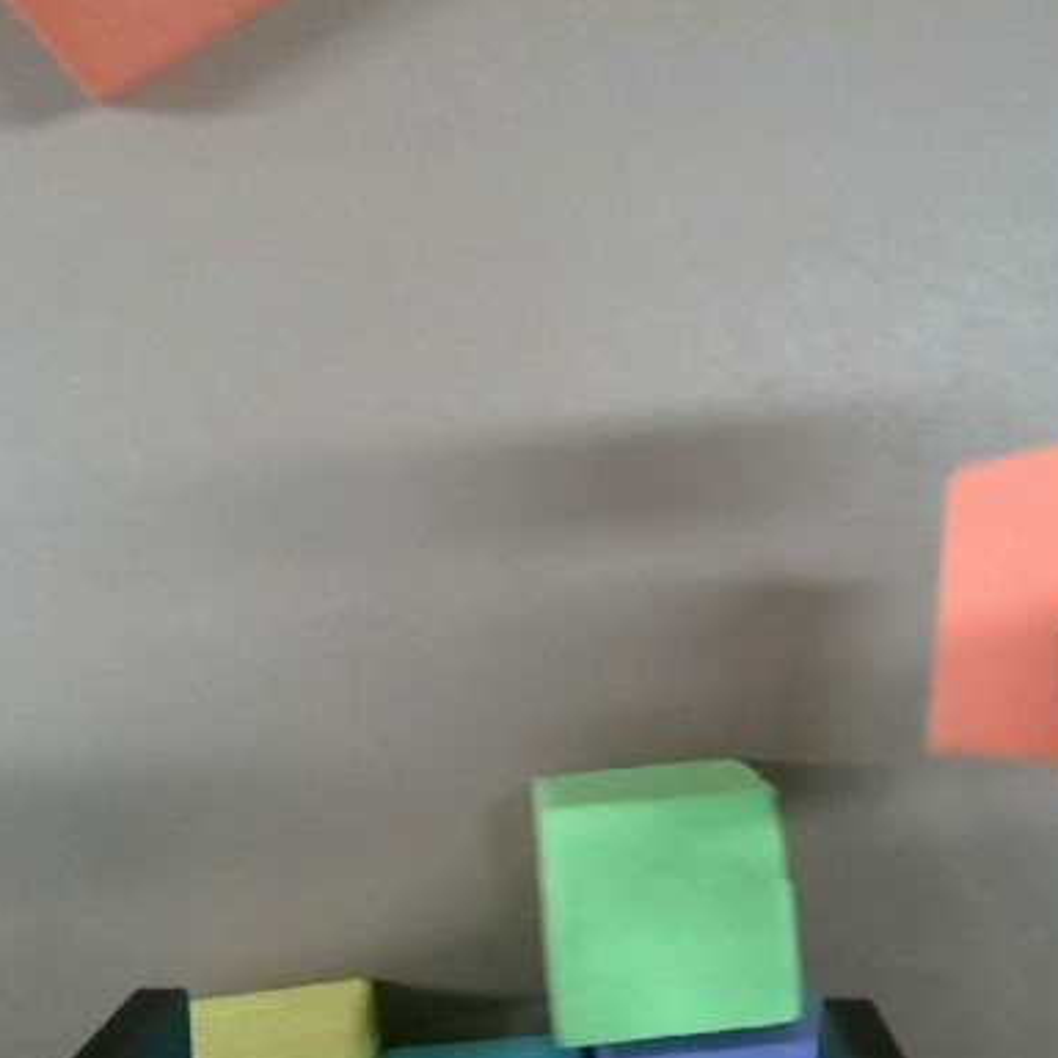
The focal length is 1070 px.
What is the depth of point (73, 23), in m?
0.257
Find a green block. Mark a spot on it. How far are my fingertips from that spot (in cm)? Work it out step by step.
Where the fingertips would meet: pixel (506, 1052), depth ≈ 16.4 cm
Green block: pixel (665, 885), depth ≈ 26.1 cm
Forward = object depth - fingertip depth = 26.1 - 16.4 = 9.7 cm
Right of the fingertips ≈ 3.3 cm
Down from the fingertips ≈ -0.4 cm
Straight-line distance = √(forward² + right² + down²) = √(9.7² + 3.3² + (-0.4)²) = 10.3 cm
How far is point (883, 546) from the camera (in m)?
0.317
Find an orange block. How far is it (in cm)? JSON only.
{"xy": [114, 28], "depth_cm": 26.8}
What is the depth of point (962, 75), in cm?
30.9
